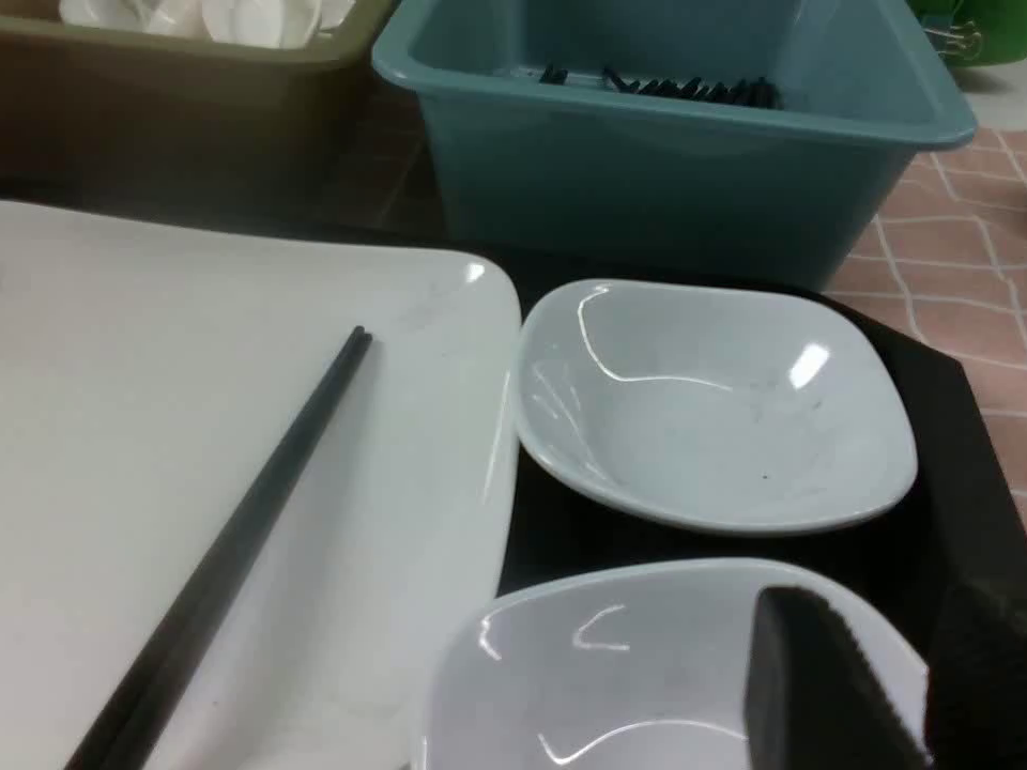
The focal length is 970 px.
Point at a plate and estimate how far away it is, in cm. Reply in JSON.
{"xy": [89, 354], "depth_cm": 35.2}
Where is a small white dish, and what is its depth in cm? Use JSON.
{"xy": [707, 399], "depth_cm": 36.1}
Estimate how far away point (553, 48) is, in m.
0.61
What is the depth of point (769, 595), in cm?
10.7
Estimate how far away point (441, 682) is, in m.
0.22
